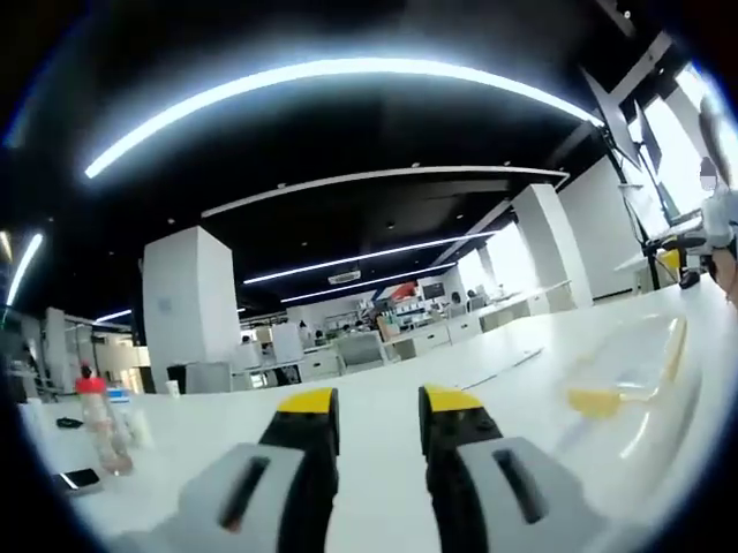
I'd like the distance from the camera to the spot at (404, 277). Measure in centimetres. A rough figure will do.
526 cm, roughly.
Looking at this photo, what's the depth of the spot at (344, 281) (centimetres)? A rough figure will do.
Close to 511 cm.
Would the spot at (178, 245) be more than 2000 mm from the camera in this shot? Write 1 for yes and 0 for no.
1
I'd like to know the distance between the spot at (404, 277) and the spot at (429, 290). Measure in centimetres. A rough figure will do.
That's roughly 63 cm.
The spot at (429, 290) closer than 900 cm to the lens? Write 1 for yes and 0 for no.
1
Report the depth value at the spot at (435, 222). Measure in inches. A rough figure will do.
Around 186 in.
